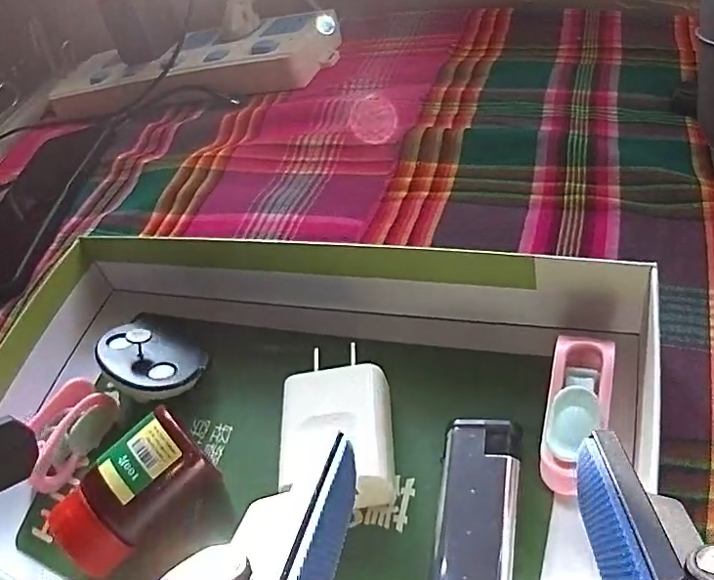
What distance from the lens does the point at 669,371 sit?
179 millimetres

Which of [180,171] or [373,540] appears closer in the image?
[373,540]

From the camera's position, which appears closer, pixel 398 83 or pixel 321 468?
pixel 321 468

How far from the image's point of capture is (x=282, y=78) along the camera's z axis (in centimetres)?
37.4

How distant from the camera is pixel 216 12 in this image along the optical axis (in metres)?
0.490

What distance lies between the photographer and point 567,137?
0.896ft

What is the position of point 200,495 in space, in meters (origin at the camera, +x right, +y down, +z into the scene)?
(-0.051, 0.063, 0.177)

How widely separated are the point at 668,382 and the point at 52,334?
25.0cm

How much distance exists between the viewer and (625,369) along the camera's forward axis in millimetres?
180

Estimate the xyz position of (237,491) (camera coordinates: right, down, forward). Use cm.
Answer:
(-4.1, 6.6, 19.0)

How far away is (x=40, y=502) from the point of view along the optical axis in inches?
8.05

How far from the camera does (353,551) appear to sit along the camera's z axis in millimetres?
167

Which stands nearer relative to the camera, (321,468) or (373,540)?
(321,468)

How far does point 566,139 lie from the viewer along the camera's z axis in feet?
0.892

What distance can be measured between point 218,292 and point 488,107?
0.569ft

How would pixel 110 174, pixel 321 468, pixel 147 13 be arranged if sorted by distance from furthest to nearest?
pixel 147 13 > pixel 110 174 > pixel 321 468

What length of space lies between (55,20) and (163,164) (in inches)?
14.86

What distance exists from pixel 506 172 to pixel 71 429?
0.709ft

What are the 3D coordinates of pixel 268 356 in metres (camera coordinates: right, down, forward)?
(-0.034, 0.025, 0.226)

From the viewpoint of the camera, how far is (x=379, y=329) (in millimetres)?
218

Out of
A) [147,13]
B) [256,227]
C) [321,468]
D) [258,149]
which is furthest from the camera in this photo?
[147,13]

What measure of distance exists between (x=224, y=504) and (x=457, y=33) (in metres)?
0.335
